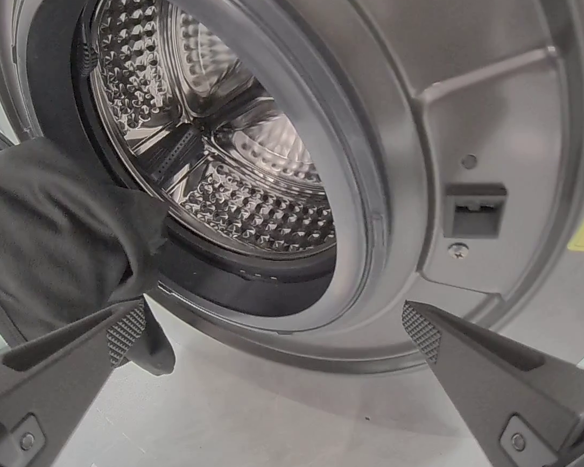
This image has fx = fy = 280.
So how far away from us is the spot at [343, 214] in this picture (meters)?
0.119 m

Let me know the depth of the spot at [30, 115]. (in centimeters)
17.5 cm

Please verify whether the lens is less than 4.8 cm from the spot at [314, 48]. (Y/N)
N

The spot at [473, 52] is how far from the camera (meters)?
0.059 m

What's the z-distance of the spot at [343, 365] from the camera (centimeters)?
25.7 cm

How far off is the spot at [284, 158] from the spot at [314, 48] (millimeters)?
403 mm

